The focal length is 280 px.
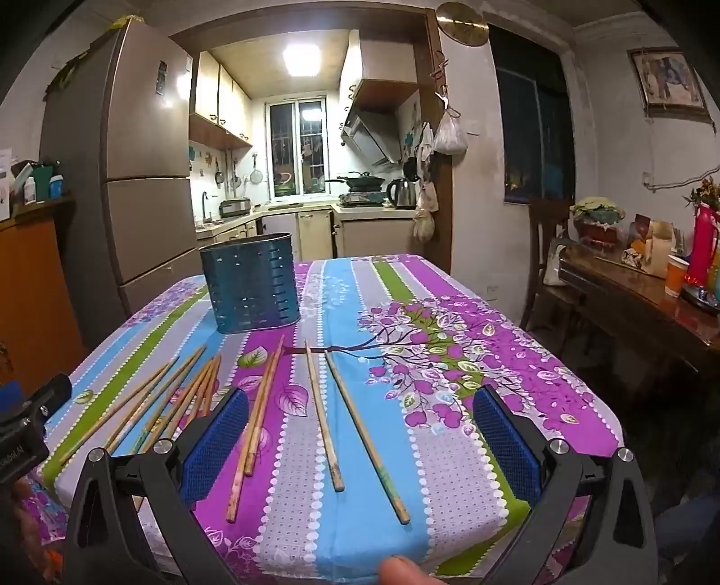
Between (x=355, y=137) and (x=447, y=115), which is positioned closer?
(x=447, y=115)

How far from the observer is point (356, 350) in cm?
35.9

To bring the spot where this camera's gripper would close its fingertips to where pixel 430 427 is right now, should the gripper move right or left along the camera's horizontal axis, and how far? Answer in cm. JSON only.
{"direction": "right", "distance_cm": 6.4}

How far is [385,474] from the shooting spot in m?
0.183

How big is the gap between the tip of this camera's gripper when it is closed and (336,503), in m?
0.114

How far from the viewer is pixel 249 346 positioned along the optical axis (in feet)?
1.256

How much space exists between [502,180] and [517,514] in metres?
1.681

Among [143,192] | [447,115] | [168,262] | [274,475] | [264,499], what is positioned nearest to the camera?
[264,499]

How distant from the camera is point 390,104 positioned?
5.818 feet

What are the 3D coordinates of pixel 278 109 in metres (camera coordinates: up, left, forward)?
(2.568, 1.047, 2.825)

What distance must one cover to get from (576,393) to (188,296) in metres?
0.790

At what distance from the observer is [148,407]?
24.8 centimetres

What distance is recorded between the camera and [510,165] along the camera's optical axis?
1345mm

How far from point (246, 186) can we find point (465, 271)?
2885 mm

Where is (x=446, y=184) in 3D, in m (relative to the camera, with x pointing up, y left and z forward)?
(0.667, -0.475, 1.351)

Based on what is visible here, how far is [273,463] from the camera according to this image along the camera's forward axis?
200 mm

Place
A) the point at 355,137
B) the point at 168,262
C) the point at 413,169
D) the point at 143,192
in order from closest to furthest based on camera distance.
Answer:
the point at 143,192 → the point at 168,262 → the point at 413,169 → the point at 355,137

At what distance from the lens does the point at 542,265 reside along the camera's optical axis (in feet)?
4.926

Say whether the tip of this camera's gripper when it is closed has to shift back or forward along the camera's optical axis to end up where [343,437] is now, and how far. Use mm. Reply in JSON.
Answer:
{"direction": "forward", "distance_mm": 98}

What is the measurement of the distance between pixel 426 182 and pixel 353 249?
610 mm

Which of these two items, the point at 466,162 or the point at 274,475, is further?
the point at 466,162

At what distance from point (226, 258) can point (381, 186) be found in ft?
6.822

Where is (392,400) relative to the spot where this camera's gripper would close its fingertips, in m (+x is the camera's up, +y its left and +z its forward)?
(-0.058, -0.033, 0.138)

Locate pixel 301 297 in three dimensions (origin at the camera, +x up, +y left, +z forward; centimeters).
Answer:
(1.8, 11.4, 54.5)

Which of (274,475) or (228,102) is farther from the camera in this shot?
(228,102)

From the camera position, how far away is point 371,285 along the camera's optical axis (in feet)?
1.948

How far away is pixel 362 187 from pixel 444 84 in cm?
117.8
